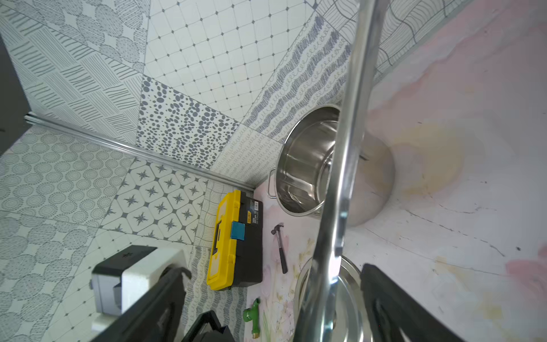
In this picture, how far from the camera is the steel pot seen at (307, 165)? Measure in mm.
around 625 millimetres
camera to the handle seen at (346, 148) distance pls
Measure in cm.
around 8.3 centimetres
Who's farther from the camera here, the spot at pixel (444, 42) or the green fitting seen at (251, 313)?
the green fitting seen at (251, 313)
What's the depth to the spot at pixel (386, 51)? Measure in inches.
around 21.0 inches
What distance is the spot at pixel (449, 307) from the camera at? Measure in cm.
around 30.5 centimetres
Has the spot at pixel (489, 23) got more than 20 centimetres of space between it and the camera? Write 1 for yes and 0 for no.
1
